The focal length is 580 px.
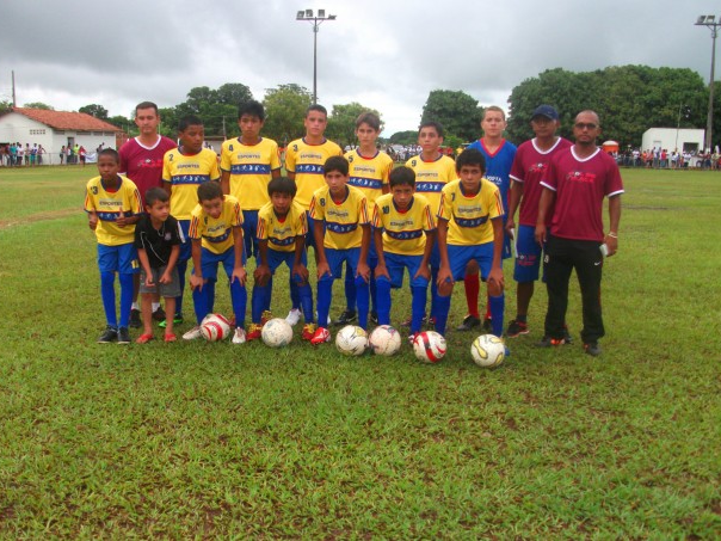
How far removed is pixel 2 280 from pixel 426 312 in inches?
213

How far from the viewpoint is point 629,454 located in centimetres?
337

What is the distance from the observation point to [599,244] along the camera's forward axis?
16.3ft

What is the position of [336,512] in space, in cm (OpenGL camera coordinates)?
(-12, -119, -287)

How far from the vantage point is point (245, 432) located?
11.7 feet

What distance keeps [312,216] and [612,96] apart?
6061 centimetres

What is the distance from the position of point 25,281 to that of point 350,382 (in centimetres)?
522

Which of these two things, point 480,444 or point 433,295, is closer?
point 480,444

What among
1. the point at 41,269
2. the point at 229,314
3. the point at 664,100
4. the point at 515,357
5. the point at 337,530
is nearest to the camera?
the point at 337,530

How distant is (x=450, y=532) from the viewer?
2.73 metres

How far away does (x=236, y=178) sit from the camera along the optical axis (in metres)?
5.81

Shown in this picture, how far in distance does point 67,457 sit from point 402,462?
1897 mm

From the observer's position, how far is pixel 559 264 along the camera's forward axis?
515 cm

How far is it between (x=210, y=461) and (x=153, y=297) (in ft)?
9.11

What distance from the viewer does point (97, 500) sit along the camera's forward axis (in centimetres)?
292

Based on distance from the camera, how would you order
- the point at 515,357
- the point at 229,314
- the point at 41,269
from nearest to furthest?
the point at 515,357 → the point at 229,314 → the point at 41,269

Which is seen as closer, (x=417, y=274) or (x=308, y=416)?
(x=308, y=416)

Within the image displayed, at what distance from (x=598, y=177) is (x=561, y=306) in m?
1.15

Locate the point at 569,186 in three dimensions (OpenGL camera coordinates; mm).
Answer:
(1754, 700, -4905)

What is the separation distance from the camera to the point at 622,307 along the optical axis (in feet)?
21.2

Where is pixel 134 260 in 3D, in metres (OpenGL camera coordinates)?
(-2.12, 0.09, -5.44)

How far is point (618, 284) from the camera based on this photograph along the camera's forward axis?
295 inches

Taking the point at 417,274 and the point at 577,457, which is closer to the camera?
the point at 577,457
